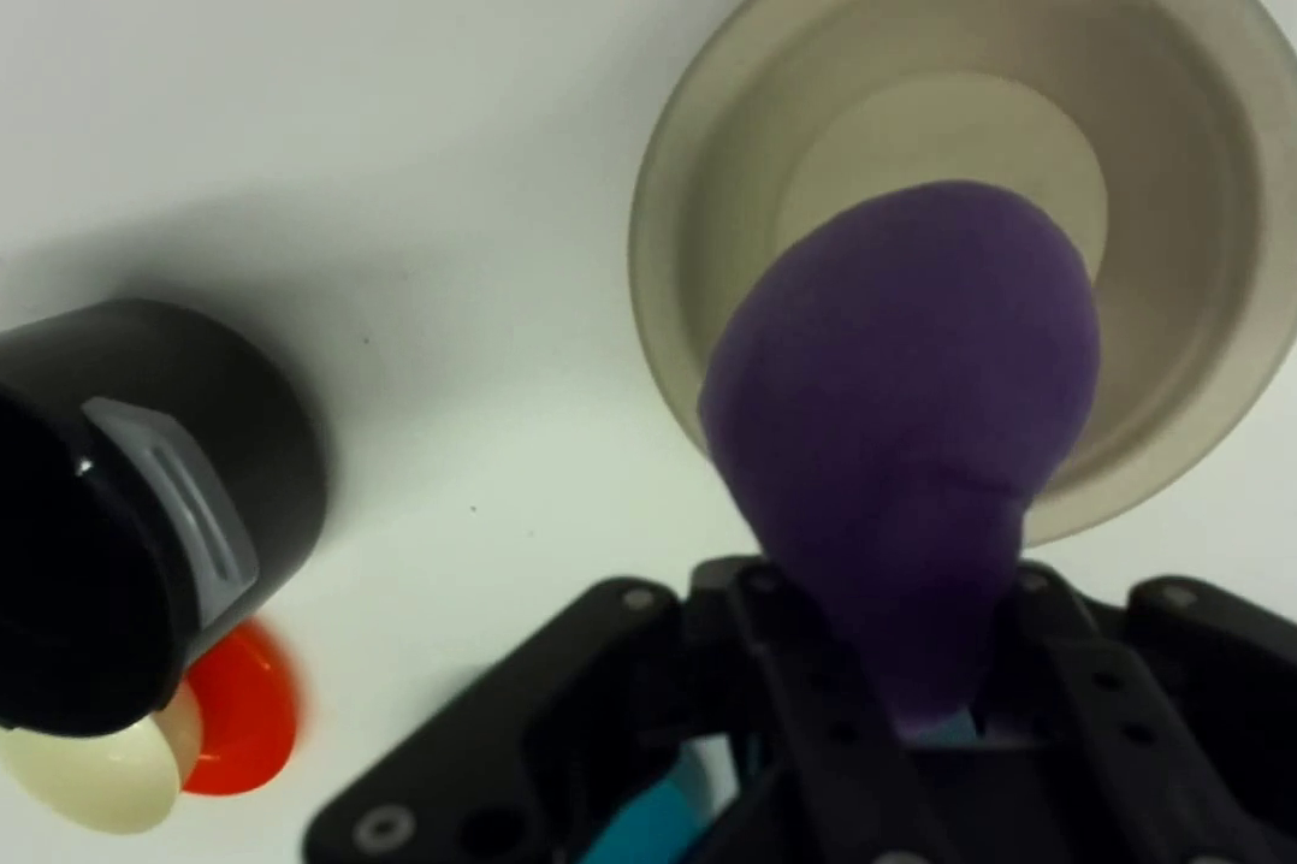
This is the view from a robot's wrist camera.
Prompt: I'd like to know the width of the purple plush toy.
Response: 51 mm

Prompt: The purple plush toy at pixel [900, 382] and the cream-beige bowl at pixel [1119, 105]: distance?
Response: 146 mm

